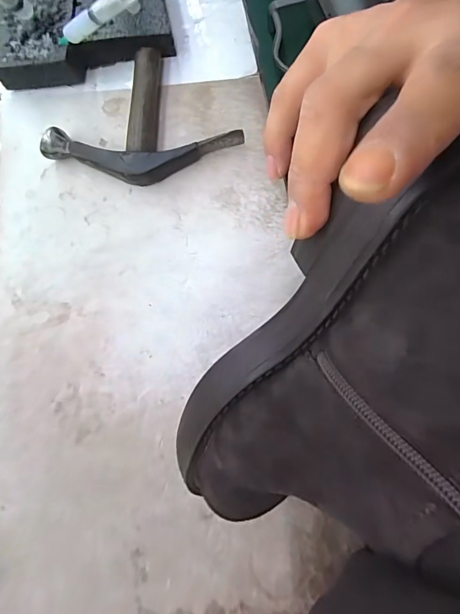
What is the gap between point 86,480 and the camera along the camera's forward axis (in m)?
0.327

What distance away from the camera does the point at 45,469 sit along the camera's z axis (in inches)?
12.97

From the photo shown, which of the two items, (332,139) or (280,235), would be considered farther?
(280,235)

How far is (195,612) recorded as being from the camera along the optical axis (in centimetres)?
31.3

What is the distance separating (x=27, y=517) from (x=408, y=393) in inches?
11.49

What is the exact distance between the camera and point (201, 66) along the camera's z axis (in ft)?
1.106

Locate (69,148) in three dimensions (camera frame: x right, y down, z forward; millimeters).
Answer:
(-138, -142, 325)

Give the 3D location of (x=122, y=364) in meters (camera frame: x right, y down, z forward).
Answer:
(-0.079, 0.033, 0.331)

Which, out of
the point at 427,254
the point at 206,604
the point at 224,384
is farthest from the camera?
the point at 206,604

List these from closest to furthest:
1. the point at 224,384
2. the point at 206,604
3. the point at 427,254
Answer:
the point at 427,254, the point at 224,384, the point at 206,604

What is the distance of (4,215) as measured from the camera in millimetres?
348

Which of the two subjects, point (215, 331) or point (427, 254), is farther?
point (215, 331)

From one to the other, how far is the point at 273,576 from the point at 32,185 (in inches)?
13.54

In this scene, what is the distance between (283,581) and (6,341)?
0.844 ft

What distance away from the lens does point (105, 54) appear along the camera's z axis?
332mm

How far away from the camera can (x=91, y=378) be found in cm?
33.1

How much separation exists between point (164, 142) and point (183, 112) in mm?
36

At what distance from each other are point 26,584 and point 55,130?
12.66 inches

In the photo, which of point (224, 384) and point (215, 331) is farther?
point (215, 331)

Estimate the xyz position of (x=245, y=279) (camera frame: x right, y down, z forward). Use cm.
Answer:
(1.4, -3.0, 32.5)

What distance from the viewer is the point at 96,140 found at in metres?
0.344

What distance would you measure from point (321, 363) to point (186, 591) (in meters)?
0.216

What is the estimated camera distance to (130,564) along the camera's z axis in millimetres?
320
